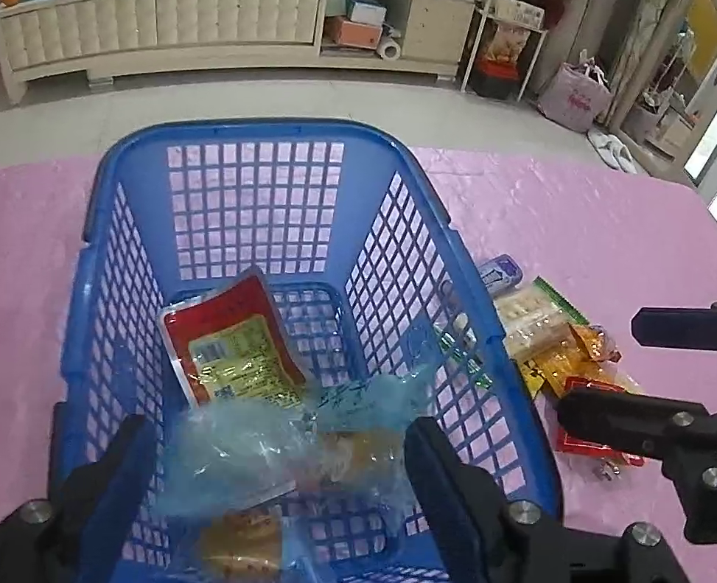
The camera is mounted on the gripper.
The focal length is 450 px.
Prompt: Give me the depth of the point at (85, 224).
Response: 18.0 cm.

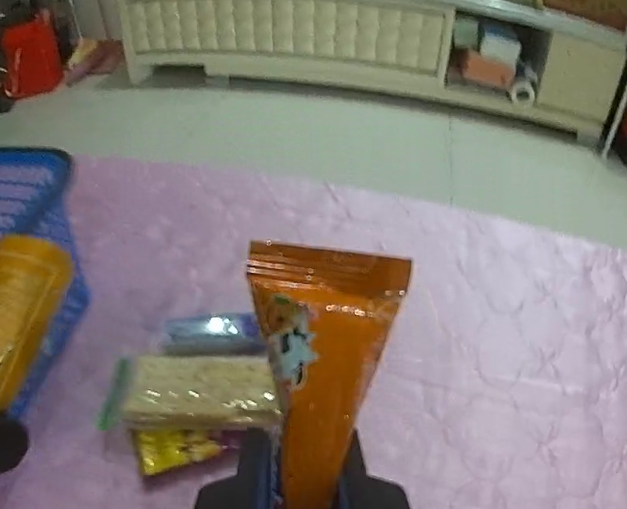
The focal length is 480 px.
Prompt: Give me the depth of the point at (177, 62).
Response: 159.7 cm.

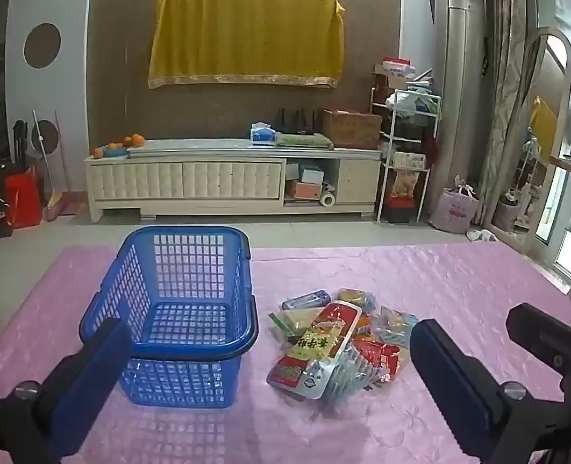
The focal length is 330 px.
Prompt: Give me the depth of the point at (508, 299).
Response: 57.6 cm.

